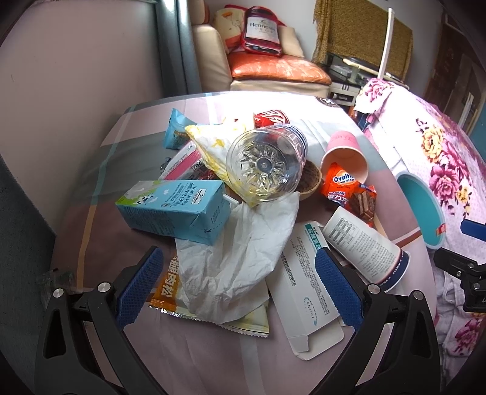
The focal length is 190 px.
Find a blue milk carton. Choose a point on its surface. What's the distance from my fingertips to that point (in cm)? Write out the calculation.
Where the fingertips would meet: pixel (237, 246), depth ≈ 13.1 cm
Blue milk carton: pixel (172, 207), depth ≈ 15.2 cm
Ahead = object depth − fingertip depth = 15.2 − 13.1 = 2.1 cm
Right of the fingertips ≈ -5.5 cm
Down from the fingertips ≈ -2.7 cm
Distance = √(ahead² + right² + down²) = √(2.1² + (-5.5)² + (-2.7)²) = 6.5 cm
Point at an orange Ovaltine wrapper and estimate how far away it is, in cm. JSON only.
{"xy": [349, 188], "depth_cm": 19.7}
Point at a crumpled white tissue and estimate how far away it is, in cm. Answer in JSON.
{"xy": [234, 258], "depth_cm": 15.8}
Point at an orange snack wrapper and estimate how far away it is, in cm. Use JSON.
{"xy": [167, 291], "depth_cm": 14.4}
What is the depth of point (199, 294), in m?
0.130
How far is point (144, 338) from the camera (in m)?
0.134
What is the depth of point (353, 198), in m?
0.196
